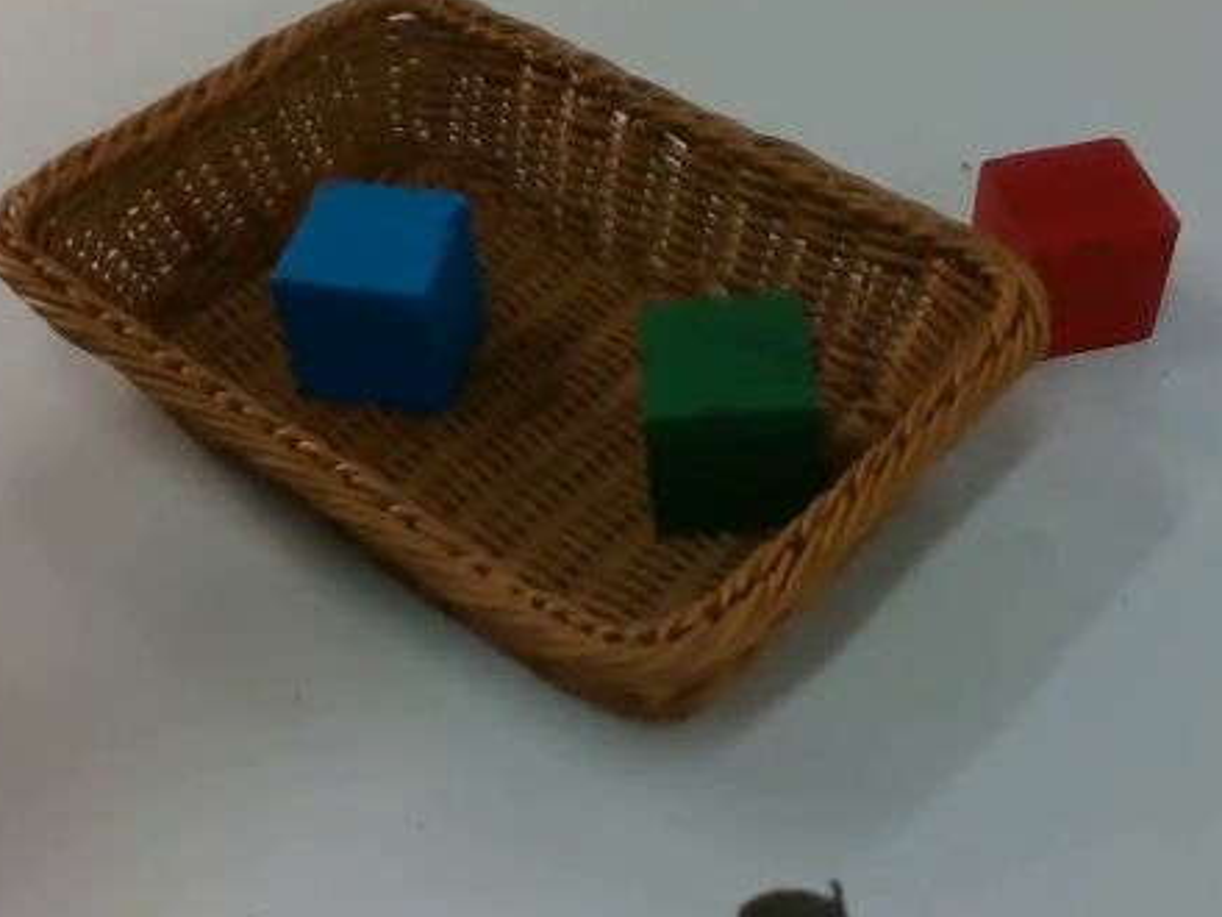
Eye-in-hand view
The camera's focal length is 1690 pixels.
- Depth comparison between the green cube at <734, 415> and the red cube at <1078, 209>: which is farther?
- The red cube is farther.
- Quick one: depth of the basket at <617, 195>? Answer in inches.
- 23.0 inches or so.
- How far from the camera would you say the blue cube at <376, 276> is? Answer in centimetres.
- About 51.3 centimetres from the camera.
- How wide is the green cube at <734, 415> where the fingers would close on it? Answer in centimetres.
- It's about 4.8 centimetres across.
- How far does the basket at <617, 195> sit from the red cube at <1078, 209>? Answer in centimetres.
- Close to 15.4 centimetres.
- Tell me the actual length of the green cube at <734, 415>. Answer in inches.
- Roughly 2.7 inches.
